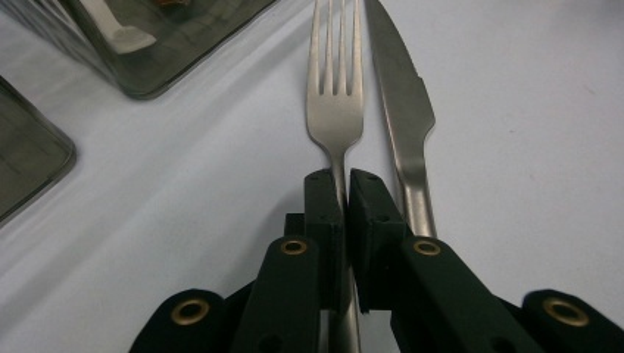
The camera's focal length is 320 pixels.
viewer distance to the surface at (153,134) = 0.129 m
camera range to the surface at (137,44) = 0.116 m
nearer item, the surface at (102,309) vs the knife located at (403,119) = the surface at (102,309)
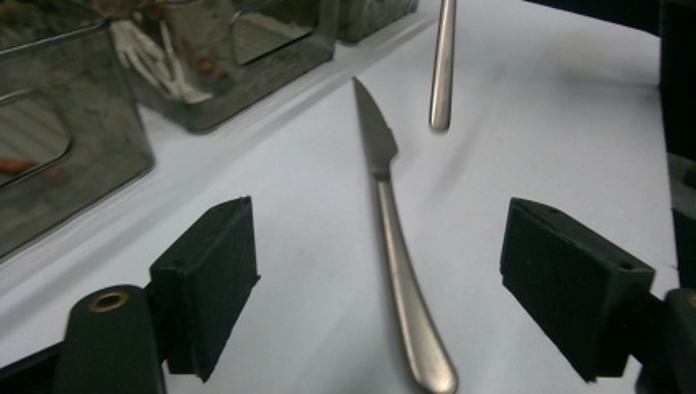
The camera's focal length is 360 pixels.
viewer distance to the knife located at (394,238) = 0.175 m
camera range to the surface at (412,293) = 0.156 m
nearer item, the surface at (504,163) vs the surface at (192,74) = the surface at (192,74)
